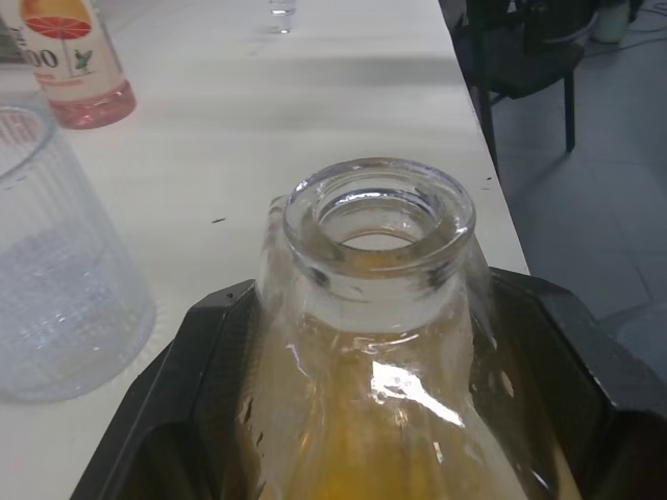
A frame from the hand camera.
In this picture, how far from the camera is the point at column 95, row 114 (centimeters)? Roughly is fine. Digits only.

32

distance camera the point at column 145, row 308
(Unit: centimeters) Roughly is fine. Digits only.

18

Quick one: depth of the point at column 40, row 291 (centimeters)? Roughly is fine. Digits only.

13

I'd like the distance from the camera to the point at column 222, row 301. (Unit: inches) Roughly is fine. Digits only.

3

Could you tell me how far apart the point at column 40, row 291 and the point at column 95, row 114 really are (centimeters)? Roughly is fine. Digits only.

24

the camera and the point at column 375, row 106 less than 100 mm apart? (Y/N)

N

